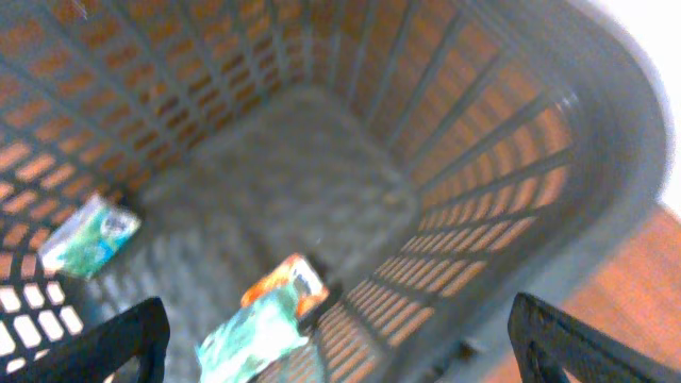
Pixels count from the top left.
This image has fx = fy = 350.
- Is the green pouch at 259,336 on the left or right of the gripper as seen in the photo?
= left
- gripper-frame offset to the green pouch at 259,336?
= 7.1 centimeters left, then 17.4 centimeters down, then 14.3 centimeters forward
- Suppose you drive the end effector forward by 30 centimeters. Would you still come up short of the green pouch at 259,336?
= No
